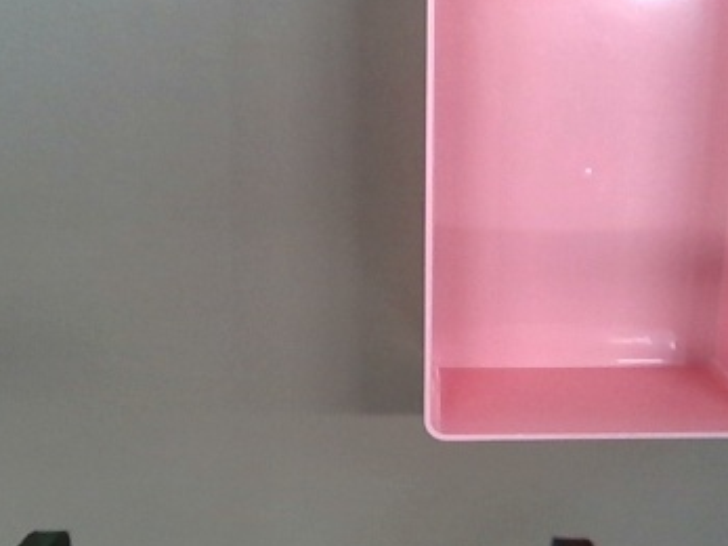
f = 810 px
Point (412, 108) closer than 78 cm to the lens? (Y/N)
Y

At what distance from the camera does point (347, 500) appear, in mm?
The depth is 661 mm.

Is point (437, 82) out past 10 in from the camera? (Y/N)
Y

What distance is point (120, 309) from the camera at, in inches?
It's roughly 24.4 in from the lens.

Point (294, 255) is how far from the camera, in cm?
60.8 cm or so.

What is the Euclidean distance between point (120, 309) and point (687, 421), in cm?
Close to 41.5 cm.

